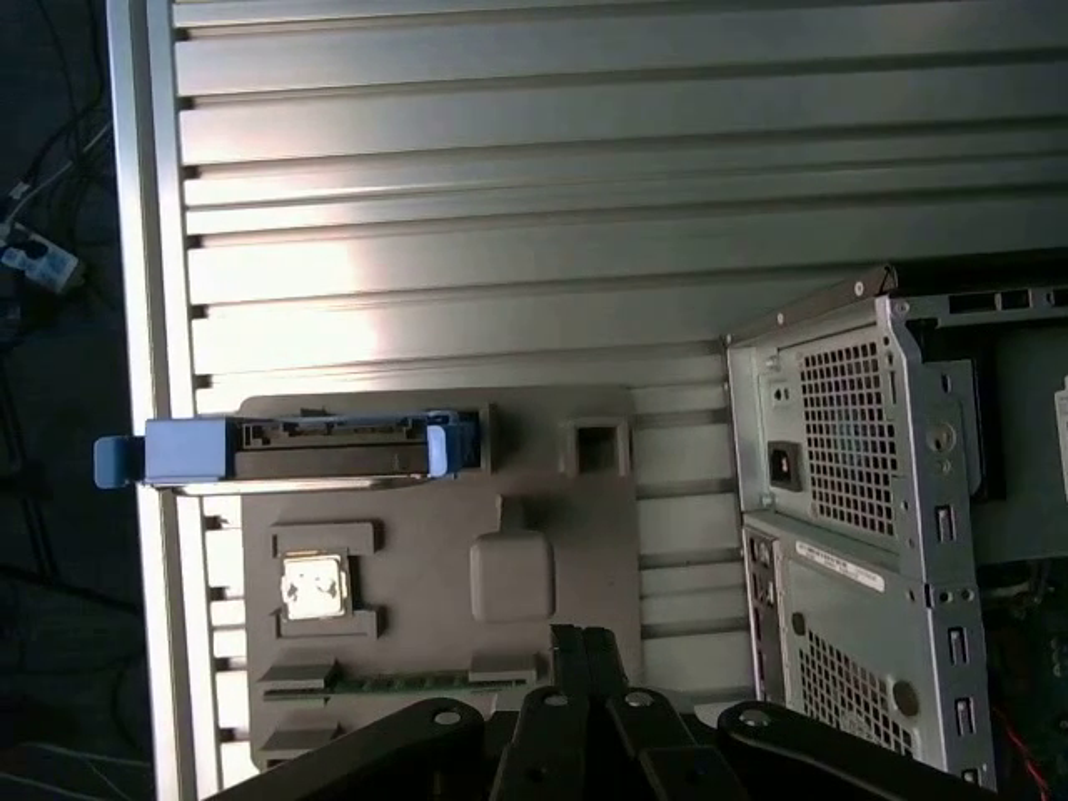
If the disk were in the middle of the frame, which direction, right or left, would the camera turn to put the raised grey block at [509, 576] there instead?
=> right
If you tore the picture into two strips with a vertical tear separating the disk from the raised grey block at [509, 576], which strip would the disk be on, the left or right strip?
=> left
